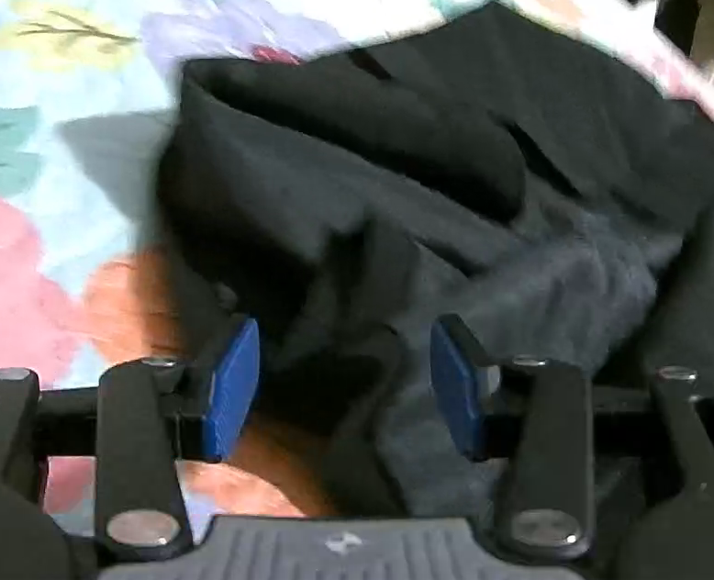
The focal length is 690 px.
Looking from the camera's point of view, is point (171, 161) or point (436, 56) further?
point (436, 56)

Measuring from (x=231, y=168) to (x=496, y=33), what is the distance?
0.250 m

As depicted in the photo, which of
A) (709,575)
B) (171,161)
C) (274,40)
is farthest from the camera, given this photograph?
(274,40)

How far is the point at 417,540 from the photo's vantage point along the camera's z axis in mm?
66

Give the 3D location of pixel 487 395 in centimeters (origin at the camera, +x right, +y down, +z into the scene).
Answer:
(2.0, 1.6, 10.4)

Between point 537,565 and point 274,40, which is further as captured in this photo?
point 274,40

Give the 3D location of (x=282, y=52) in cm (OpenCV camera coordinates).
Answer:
(-3.8, -12.1, 33.8)

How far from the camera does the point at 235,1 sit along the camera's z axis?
351mm

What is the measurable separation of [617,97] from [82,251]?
0.343 meters

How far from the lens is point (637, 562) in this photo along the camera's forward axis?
5.9 cm

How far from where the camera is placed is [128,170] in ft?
0.788

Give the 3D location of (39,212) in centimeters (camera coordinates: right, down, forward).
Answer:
(-10.6, -2.3, 21.2)

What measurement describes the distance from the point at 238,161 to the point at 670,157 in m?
0.310

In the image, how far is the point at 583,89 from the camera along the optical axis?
0.394m

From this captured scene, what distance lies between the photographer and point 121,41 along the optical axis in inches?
11.24

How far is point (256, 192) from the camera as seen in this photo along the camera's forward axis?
20.1 centimetres

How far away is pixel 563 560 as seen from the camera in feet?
0.205

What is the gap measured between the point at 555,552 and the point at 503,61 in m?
0.355

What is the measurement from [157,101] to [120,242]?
80mm

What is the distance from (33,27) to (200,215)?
0.456ft

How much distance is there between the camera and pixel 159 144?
25.5cm

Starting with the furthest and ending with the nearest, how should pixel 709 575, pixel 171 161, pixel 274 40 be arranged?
1. pixel 274 40
2. pixel 171 161
3. pixel 709 575

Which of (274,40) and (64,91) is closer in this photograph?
(64,91)
